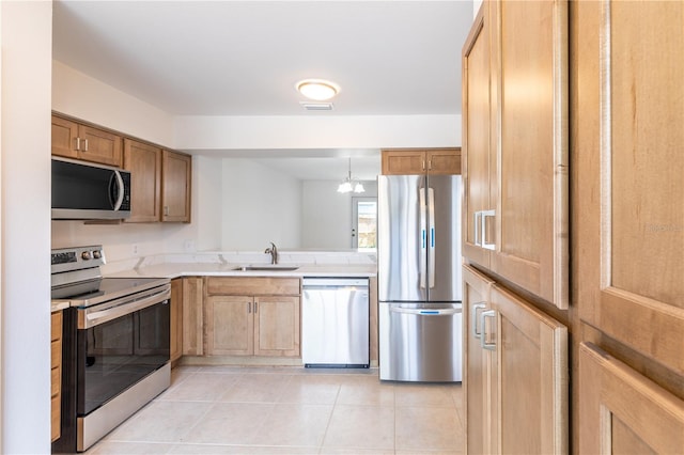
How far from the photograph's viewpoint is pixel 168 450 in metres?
2.13

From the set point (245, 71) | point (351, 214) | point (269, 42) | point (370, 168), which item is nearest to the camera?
point (269, 42)

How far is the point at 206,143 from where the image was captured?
138 inches

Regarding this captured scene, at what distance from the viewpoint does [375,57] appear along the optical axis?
225 centimetres

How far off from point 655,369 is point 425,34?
6.49 ft

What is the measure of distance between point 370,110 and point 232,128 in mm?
1312

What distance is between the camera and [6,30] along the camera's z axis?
1.46 m

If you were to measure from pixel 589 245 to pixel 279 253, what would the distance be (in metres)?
3.59

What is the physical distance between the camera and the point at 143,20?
186cm

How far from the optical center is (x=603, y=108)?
0.48 metres

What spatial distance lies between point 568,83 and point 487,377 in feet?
2.62

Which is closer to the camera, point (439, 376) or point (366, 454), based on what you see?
point (366, 454)

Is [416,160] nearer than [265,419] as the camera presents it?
No

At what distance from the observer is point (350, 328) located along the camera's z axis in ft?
10.7

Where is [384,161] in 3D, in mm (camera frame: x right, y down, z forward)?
(397, -618, 3479)

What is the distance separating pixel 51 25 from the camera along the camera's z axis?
174 cm

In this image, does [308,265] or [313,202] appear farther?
[313,202]

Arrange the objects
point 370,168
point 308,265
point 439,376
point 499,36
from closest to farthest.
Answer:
point 499,36, point 439,376, point 308,265, point 370,168

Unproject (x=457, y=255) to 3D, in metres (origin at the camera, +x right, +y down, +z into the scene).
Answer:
(0.93, 0.23, 2.97)

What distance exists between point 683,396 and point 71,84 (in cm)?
313

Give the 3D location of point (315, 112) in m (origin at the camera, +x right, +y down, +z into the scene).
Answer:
(-0.24, -1.03, 3.33)

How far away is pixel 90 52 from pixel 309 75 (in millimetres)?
1313

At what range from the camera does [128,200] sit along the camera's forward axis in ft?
8.98
